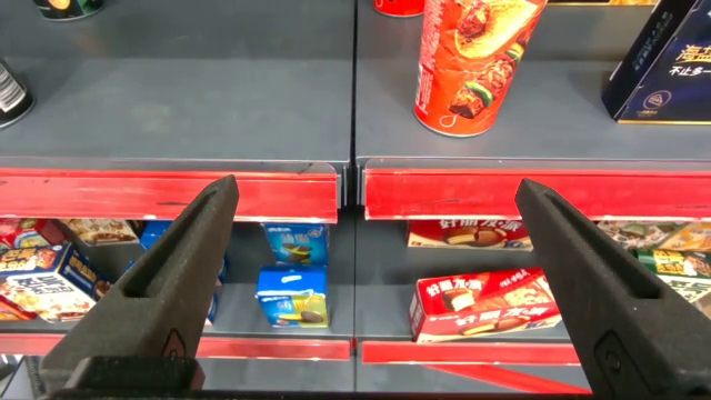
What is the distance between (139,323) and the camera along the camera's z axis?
0.229 ft

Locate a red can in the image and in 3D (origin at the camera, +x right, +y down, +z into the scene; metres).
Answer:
(472, 67), at (0.078, -0.086, 0.236)

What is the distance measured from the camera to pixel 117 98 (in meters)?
0.325

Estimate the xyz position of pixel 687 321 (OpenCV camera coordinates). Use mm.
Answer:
(66, 24, 71)

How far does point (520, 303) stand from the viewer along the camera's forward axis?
505 millimetres

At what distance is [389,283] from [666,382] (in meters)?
0.576

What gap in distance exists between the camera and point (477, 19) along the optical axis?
214mm

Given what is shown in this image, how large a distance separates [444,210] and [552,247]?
17.5cm

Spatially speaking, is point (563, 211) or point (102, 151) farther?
point (102, 151)

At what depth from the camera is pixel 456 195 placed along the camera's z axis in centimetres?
27.1

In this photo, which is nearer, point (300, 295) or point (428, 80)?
point (428, 80)

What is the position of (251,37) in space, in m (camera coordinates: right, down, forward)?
(-0.107, -0.170, 0.379)

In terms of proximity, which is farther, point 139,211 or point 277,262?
point 277,262

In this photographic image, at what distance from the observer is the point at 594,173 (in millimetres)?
259

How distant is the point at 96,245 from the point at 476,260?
2.272 ft

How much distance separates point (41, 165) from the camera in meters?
0.273

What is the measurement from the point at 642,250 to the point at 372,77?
48.5 centimetres

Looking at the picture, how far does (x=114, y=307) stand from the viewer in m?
0.073
